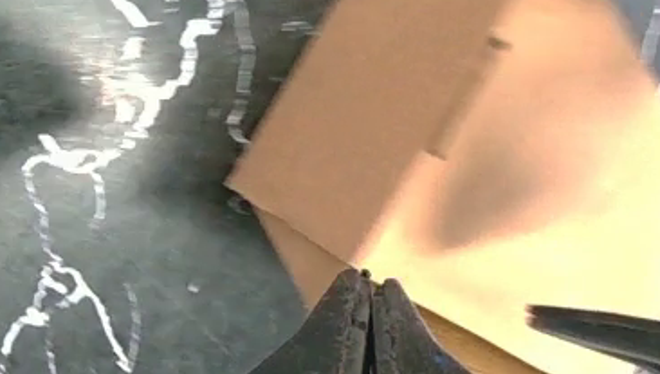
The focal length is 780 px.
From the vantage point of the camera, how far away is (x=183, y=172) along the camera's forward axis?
0.636 feet

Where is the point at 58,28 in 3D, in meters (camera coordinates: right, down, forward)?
(-0.055, -0.032, 0.162)

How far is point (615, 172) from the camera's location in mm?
227

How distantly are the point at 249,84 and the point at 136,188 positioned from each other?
1.49 inches

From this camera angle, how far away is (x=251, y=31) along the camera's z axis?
19.2cm

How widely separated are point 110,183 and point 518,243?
104 mm

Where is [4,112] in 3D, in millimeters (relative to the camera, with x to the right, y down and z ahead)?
(-65, -15, 161)

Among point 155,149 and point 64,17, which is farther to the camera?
point 155,149

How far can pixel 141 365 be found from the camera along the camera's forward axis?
0.208 metres

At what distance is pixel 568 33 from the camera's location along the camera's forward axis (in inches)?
7.32

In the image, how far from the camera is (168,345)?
0.693 ft

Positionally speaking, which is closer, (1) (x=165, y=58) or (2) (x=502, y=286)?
(1) (x=165, y=58)

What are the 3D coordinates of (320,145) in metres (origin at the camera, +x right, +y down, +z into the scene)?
(-0.002, -0.010, 0.186)

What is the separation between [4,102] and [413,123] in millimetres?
85

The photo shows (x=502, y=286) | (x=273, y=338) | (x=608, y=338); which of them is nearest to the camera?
(x=608, y=338)

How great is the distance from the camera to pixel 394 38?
0.184 meters

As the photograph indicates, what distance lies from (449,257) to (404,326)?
8.0cm

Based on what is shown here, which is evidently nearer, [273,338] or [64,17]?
[64,17]

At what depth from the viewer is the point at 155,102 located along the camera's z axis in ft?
0.598

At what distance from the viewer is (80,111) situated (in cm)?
17.1

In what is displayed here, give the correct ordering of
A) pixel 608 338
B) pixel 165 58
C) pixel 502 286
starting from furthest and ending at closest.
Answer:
pixel 502 286 > pixel 165 58 > pixel 608 338

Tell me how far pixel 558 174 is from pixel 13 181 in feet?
0.437
